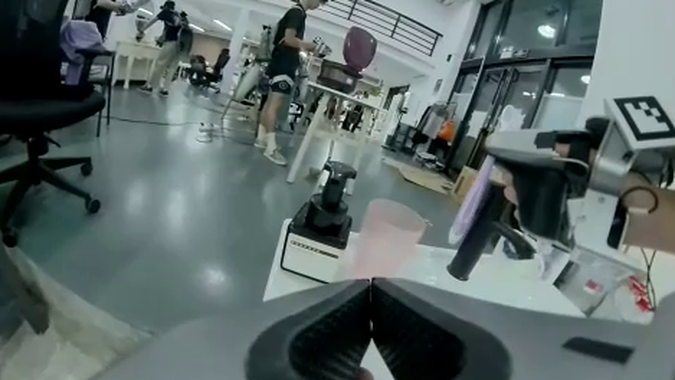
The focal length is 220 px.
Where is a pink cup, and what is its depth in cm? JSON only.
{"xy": [389, 229], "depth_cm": 24.0}
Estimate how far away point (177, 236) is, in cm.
72.5
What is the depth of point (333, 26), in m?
4.867
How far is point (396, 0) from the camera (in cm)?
507.1
